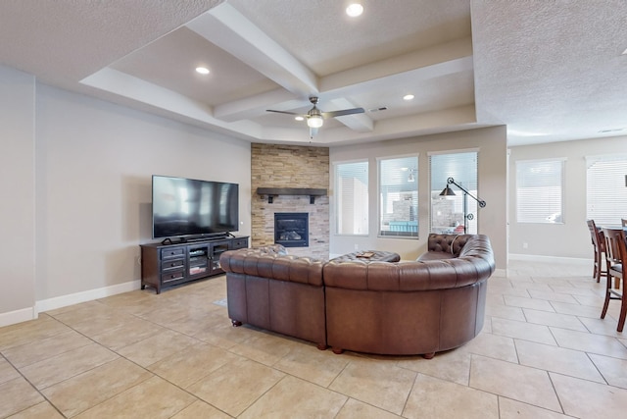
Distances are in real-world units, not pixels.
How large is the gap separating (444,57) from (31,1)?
3.71m

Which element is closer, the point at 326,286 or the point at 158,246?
the point at 326,286

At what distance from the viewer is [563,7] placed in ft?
6.72

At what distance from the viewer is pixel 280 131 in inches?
251

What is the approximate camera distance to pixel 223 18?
2455mm

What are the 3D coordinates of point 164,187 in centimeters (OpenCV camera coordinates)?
(-237, -34, 448)

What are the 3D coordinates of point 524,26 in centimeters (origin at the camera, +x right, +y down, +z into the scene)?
(170, -147, 228)

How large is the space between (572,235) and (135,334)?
27.4 ft

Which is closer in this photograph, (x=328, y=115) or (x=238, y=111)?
(x=328, y=115)

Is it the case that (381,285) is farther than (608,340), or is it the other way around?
(608,340)

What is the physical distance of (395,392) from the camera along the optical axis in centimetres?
196

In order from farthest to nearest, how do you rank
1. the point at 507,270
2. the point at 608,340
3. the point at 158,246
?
the point at 507,270
the point at 158,246
the point at 608,340

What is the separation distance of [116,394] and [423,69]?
4.15 m

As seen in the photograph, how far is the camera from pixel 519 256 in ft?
22.5

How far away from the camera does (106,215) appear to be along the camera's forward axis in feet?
13.7

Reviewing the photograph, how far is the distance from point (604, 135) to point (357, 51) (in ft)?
20.1

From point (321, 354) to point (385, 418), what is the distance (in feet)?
2.75

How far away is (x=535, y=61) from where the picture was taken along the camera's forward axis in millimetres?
2836

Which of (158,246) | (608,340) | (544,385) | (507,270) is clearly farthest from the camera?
(507,270)

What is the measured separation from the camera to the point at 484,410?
178 cm

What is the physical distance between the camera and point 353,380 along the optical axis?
2.10m

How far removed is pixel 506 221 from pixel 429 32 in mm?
3982

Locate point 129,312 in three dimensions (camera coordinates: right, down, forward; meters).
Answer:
(-2.29, 1.29, 3.54)
